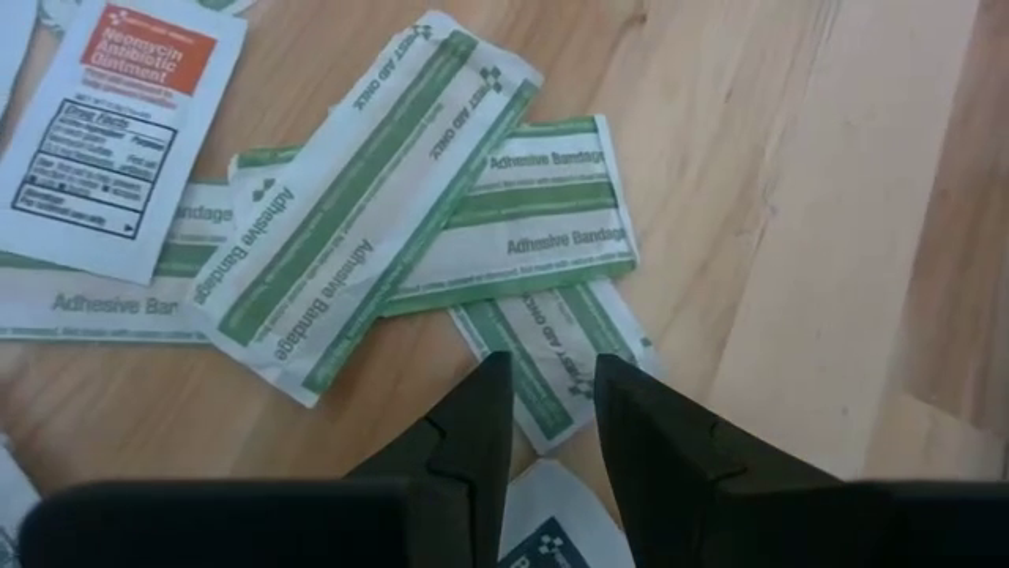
> The gripper is over the green-and-white packet located at (295, 284) and must go to the thin white packet located at (111, 133). Which way across the image should it move, right or left?
Left.
> Would the thin white packet located at (111, 133) survive a crop that discards the left half of the image?
No.
> Suppose something hits the striped packet located at (538, 234) on the side next to the green-and-white packet located at (295, 284). Does the striped packet located at (538, 234) move left or right in the image?
Right.
